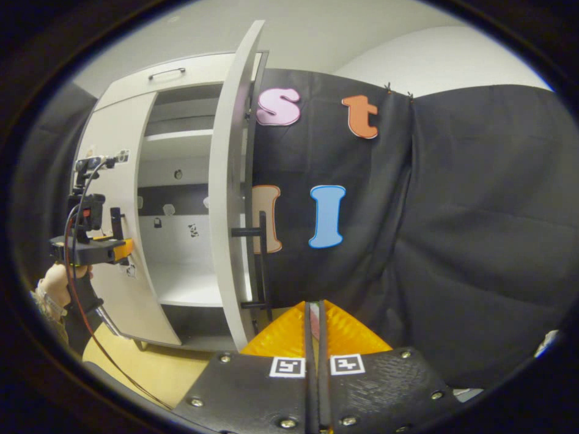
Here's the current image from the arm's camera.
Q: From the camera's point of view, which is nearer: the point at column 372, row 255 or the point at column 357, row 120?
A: the point at column 357, row 120
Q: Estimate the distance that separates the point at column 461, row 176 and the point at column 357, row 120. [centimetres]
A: 48.0 cm
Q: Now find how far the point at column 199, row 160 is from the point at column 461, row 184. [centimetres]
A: 91.9 cm
